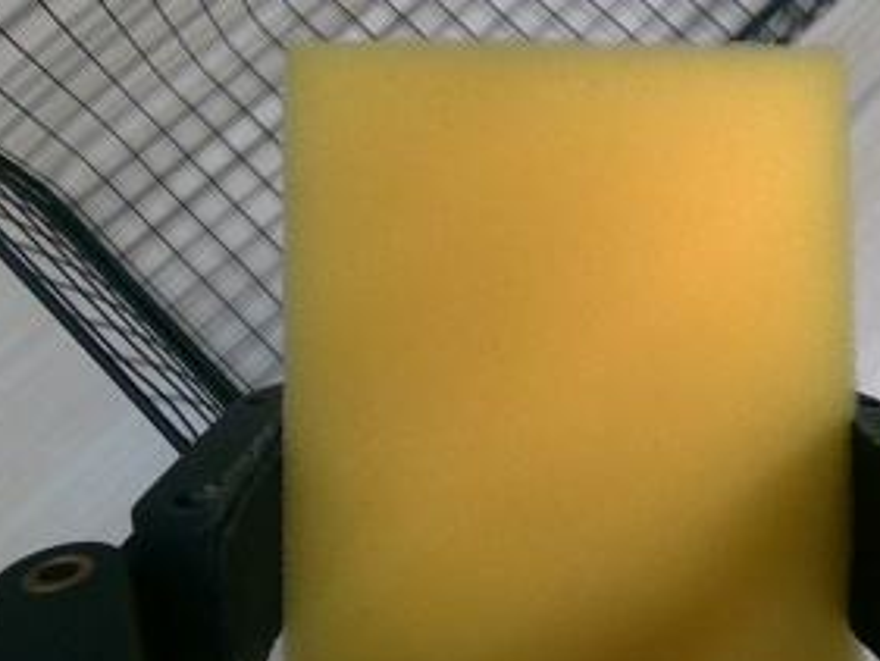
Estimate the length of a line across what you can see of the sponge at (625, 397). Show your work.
Real span ~ 6.6 cm
Edge pixels: (286, 397), (853, 397)
Span in pixels = 853 - 286 = 567 px
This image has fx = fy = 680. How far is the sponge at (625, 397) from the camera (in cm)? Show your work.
Depth = focal length * real span / span in pixels = 680 * 6.6 / 567 = 7.9 cm
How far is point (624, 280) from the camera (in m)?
0.076
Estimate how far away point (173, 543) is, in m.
0.064
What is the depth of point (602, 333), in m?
0.076
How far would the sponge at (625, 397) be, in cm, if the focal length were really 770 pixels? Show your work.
Depth = focal length * real span / span in pixels = 770 * 6.6 / 567 = 9.0 cm
